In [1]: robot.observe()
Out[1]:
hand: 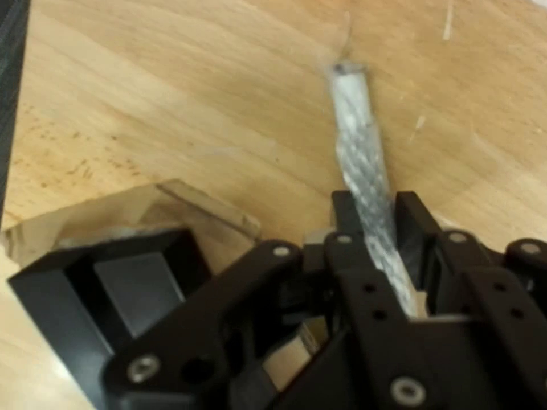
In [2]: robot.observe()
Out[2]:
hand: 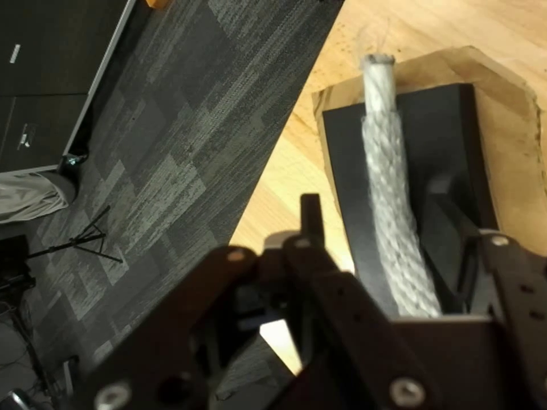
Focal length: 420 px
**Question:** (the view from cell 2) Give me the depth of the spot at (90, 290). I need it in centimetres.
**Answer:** The spot at (90, 290) lies at roughly 306.3 cm from the camera.

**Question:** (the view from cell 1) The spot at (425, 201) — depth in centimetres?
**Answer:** From where the picture was taken, the spot at (425, 201) is about 16.6 cm away.

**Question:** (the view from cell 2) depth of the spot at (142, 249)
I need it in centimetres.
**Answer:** The spot at (142, 249) is at a depth of 241.3 cm.

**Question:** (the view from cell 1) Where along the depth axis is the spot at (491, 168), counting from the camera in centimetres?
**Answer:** The range from the camera to the spot at (491, 168) is 15.3 cm.

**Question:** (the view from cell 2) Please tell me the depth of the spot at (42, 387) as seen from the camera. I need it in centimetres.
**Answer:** From where the picture was taken, the spot at (42, 387) is about 401.2 cm away.

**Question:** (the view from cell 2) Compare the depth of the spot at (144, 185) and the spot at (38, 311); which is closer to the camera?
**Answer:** Measured from the camera, the closer of the spot at (144, 185) and the spot at (38, 311) is the spot at (144, 185).

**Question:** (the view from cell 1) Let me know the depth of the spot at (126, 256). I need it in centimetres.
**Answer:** The spot at (126, 256) sits 13.8 cm from the camera.

